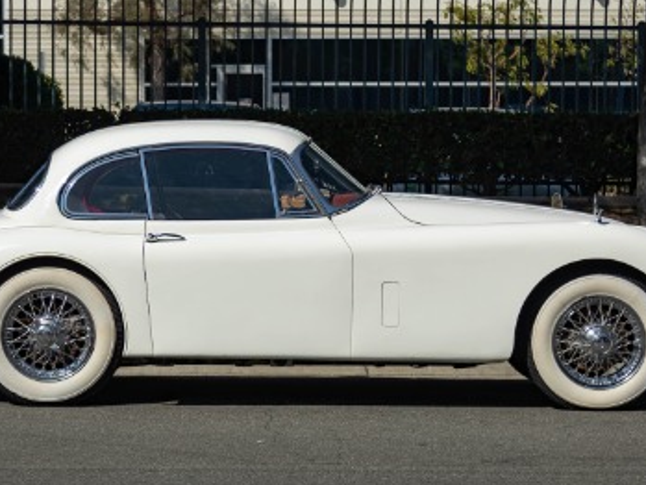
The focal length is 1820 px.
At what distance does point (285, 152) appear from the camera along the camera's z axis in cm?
972

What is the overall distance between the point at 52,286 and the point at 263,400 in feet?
4.68

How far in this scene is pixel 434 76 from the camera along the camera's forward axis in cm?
1964

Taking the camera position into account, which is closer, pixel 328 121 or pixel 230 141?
pixel 230 141

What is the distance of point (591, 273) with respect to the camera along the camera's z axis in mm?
9545

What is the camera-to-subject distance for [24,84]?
742 inches

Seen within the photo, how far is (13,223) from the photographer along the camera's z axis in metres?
9.70

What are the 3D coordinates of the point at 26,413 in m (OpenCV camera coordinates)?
(-1.54, 0.89, 9.49)

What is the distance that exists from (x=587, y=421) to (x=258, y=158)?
2204 mm

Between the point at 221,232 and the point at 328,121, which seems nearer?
the point at 221,232

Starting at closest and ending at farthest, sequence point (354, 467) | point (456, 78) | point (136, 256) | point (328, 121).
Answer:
point (354, 467) < point (136, 256) < point (328, 121) < point (456, 78)

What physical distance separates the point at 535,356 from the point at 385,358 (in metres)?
0.79

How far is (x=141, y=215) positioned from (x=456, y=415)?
1.97m

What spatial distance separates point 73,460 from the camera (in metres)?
8.18

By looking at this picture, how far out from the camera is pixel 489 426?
9.24 meters

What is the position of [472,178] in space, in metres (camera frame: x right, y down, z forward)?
(1.52, -0.65, 18.50)

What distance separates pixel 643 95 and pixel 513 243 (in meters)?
8.12

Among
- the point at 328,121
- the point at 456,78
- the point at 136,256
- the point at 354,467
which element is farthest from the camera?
the point at 456,78

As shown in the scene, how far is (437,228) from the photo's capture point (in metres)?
9.54

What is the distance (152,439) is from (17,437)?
0.65 metres

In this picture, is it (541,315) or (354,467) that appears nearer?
(354,467)

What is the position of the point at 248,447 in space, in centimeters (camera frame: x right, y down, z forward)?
(-35, 96, 858)

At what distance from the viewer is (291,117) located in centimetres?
1836
